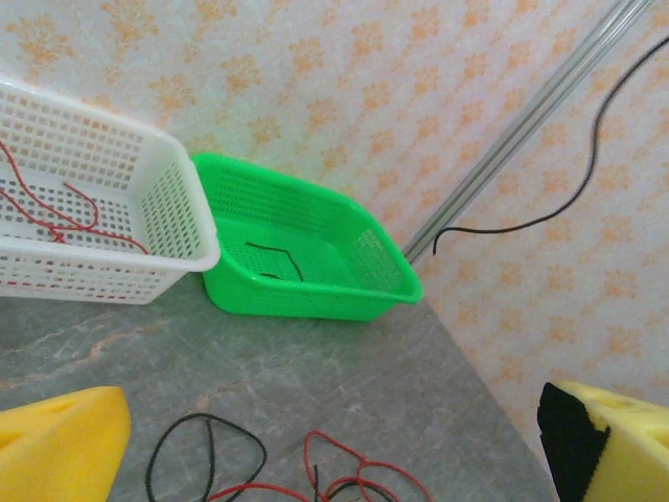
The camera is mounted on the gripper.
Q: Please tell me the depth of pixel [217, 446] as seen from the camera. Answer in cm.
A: About 38.9 cm.
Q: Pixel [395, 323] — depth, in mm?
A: About 745 mm.
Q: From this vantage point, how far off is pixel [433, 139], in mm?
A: About 785 mm.
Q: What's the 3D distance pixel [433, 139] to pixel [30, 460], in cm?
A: About 80.0 cm.
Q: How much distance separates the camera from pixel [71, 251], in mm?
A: About 325 mm.
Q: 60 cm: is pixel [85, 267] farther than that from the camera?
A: No.
